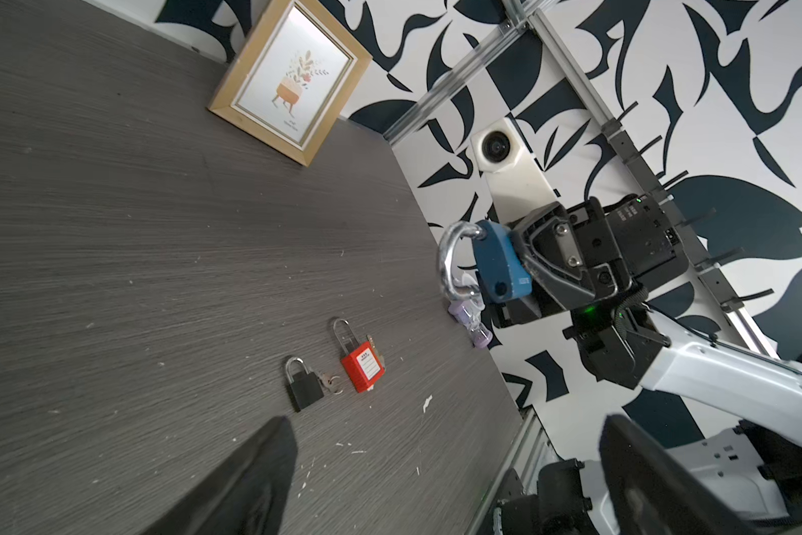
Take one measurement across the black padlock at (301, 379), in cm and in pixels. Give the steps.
Physical size ≈ 5.3 cm
Edge pixels: (293, 356), (311, 404)
Size in the image = √((311 - 293)² + (404 - 356)²) = 51 px
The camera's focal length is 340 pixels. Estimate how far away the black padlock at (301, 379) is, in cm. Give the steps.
Distance = focal length · physical size / size in the image = 340 · 5.3 / 51 = 35.3 cm
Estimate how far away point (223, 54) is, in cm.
53.9
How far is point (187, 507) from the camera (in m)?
0.07
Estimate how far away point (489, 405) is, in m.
0.65
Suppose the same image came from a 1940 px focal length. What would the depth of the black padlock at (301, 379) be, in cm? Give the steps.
Distance = focal length · physical size / size in the image = 1940 · 5.3 / 51 = 201.6 cm
